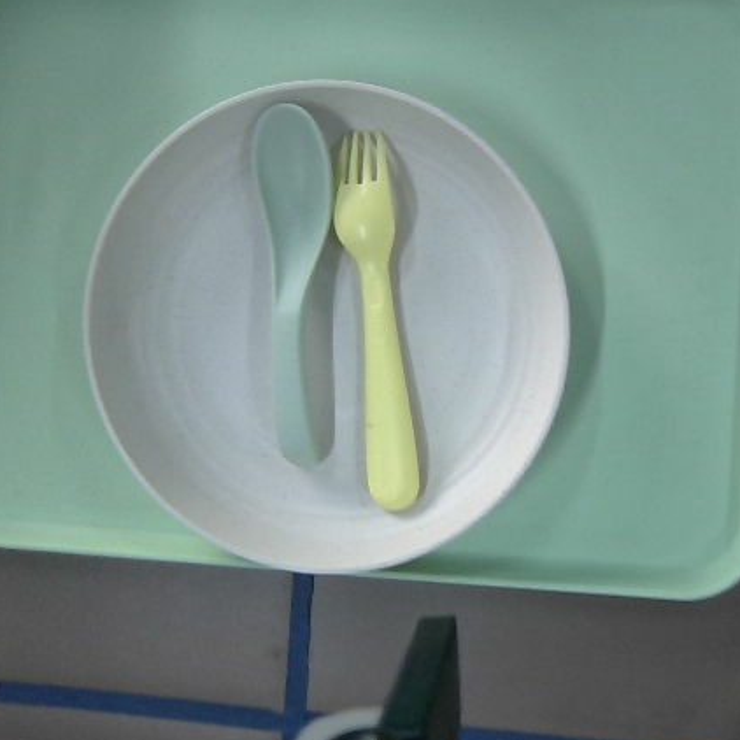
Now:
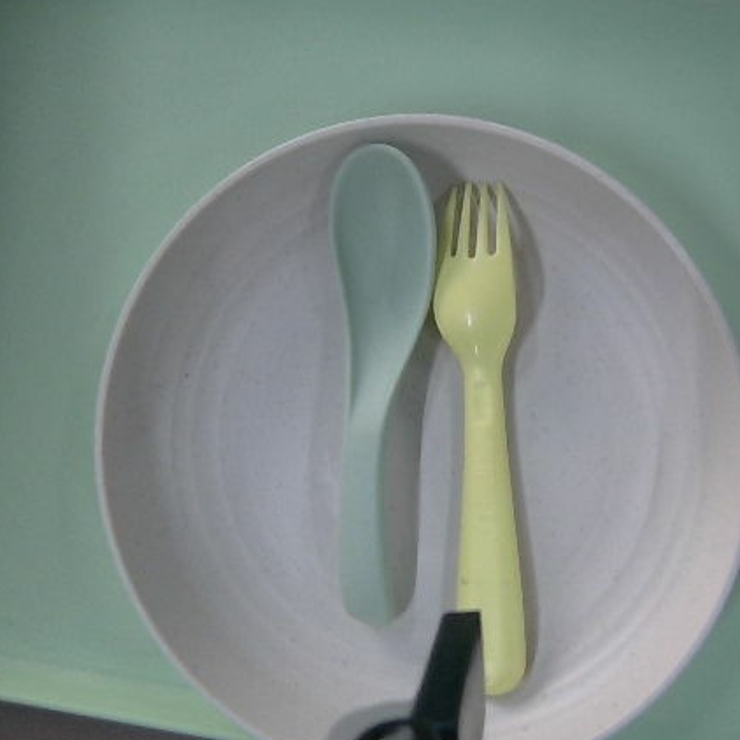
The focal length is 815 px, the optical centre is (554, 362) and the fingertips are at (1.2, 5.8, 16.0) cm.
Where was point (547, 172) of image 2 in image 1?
[411, 119]
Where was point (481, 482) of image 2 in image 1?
[378, 350]
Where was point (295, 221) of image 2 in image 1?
[227, 165]
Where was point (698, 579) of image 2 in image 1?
[538, 411]
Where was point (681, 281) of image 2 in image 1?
[514, 196]
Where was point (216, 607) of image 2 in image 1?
[183, 461]
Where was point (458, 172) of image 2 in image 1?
[347, 123]
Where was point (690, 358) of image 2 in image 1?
[525, 253]
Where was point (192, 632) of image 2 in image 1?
[166, 478]
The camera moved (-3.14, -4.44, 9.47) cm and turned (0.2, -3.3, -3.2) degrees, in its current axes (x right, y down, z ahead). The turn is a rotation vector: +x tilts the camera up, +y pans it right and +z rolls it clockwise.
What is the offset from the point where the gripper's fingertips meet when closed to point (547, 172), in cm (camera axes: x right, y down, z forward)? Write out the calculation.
In image 1: (411, 119)
Lens distortion: small
Without the rotation = (411, 119) rotated by (-0.2, 3.3, 3.2) degrees = (473, 118)
Shift in x = 473 - 547 = -74 px
Pixels from centre = 473 - 554 = -81 px
Depth = (focal length * move right - pixels from centre * move ahead) / shift = (815 * (-3.14) - (-81) * 9.47) / (-74) = (-2559.1 - (-767.07)) / (-74) = -1792.03 / (-74) = 24.2 cm
Right of the camera = (x - centre x) * depth / focal length = (547 - 554) * 24.2 / 815 = -0.2 cm
Down from the camera = (y - centre y) * depth / focal length = (172 - 362) * 24.2 / 815 = -5.6 cm
Offset = (right, down, depth) - fingertips = (-0.2, -5.6, 24.2) - (1.2, 5.8, 16.0) = (-1.4, -11.4, 8.2) cm
Would the fingertips close on that exact spot? no
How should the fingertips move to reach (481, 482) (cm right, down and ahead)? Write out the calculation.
In image 1: (378, 350)
Lens distortion: small
Without the rotation = (378, 350) rotated by (-0.2, 3.3, 3.2) degrees = (427, 345)
Shift in y = 345 - 482 = -137 px
Pixels from centre = 345 - 362 = -17 px
Depth = (focal length * move down - pixels from centre * move ahead) / shift = (815 * (-4.44) - (-17) * 9.47) / (-137) = (-3618.6 - (-160.99)) / (-137) = -3457.61 / (-137) = 25.2 cm
Right of the camera = (x - centre x) * depth / focal length = (481 - 554) * 25.2 / 815 = -2.3 cm
Down from the camera = (y - centre y) * depth / focal length = (482 - 362) * 25.2 / 815 = 3.7 cm
Offset = (right, down, depth) - fingertips = (-2.3, 3.7, 25.2) - (1.2, 5.8, 16.0) = (-3.5, -2.1, 9.2) cm
Would the fingertips close on that exact spot? no
